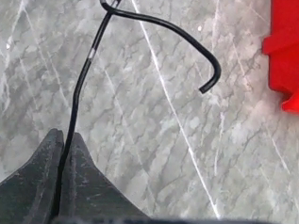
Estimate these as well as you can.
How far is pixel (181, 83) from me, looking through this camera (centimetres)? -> The depth is 30.1 cm.
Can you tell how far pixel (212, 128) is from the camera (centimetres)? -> 30.8 cm from the camera.
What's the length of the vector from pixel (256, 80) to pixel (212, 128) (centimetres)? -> Approximately 6.2 cm.
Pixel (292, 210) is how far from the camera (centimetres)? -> Approximately 33.4 cm.
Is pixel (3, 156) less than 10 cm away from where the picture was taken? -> No.
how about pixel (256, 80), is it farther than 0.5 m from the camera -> No.
